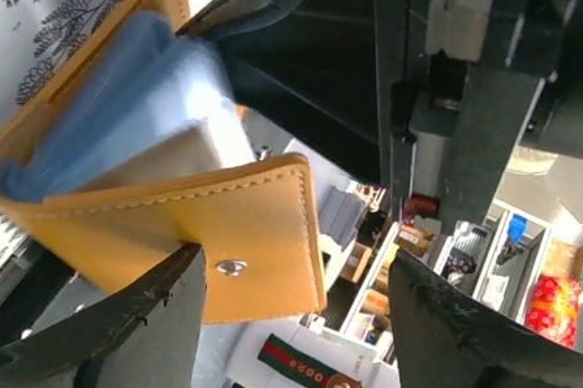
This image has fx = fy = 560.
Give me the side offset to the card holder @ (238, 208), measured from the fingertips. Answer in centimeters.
Looks like 1.2cm left.
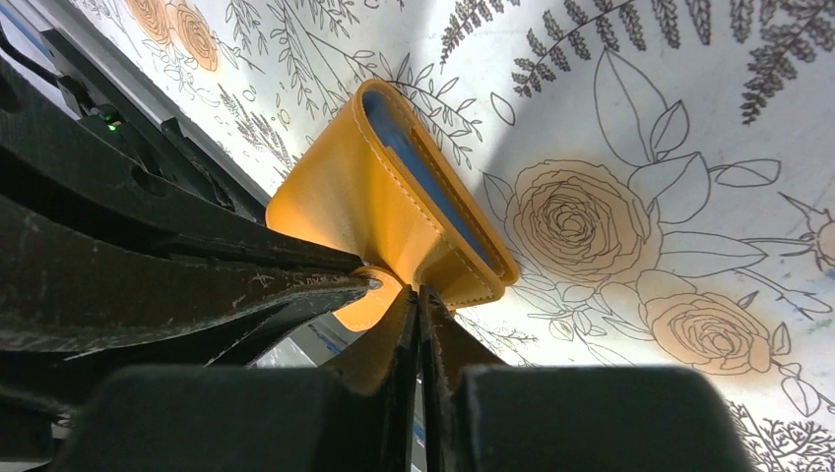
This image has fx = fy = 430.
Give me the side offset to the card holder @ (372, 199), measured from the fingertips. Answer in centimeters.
Looks like 1.4cm left.
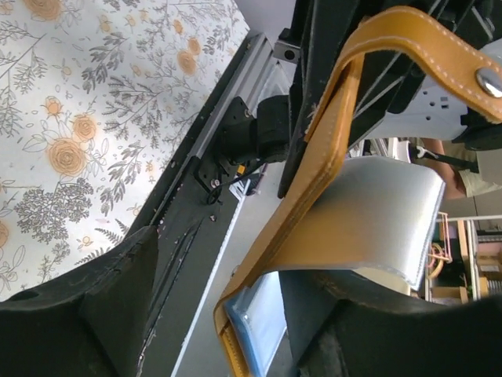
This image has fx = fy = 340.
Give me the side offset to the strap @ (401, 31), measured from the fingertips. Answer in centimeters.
Looks like 4.9cm right.
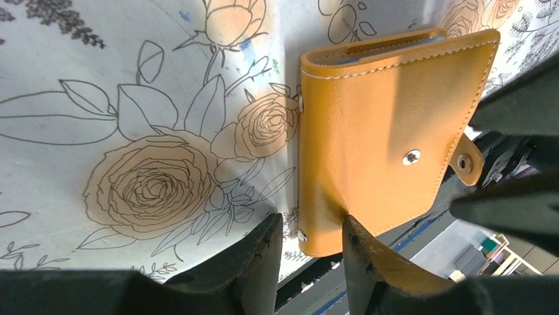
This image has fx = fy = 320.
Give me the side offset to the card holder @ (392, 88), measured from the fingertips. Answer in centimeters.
Looks like 2.8cm right.
